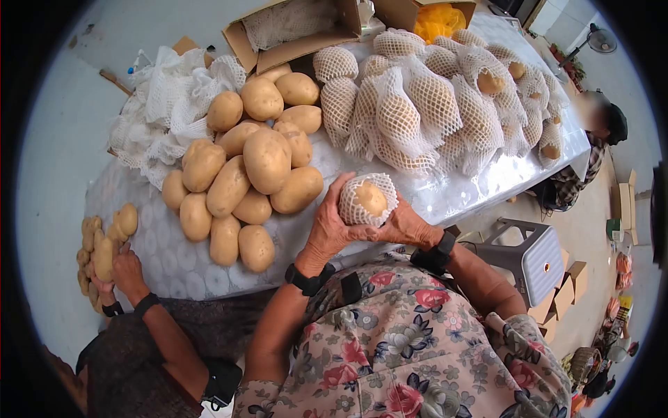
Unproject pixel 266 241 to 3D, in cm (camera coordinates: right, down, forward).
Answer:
(-14.4, 5.0, 38.6)

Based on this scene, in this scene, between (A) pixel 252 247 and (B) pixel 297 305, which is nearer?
(B) pixel 297 305

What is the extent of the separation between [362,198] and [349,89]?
0.818 ft

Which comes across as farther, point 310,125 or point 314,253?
point 310,125

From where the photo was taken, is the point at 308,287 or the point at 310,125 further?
the point at 310,125

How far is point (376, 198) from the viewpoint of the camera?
0.29 metres

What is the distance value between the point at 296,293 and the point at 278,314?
0.04 m

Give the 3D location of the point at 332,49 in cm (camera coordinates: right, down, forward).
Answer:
(-2.0, -35.6, 35.8)

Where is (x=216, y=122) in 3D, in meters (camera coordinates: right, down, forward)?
(-0.253, -0.188, 0.347)

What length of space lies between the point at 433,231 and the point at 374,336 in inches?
7.57

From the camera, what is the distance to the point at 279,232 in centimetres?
42.4

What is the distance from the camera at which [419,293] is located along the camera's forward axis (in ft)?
0.85

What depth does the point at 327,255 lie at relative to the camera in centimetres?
31.6

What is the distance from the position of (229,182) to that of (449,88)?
1.357ft

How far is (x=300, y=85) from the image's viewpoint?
0.39m

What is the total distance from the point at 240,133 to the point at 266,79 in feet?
0.46

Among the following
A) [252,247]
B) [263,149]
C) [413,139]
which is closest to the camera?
[263,149]

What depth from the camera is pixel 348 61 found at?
1.192ft

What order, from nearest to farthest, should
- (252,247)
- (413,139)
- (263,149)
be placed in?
1. (263,149)
2. (413,139)
3. (252,247)

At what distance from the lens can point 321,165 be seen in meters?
0.43

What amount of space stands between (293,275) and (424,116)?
339 millimetres

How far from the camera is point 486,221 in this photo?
41.74 inches

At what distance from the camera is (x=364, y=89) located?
35.9 cm
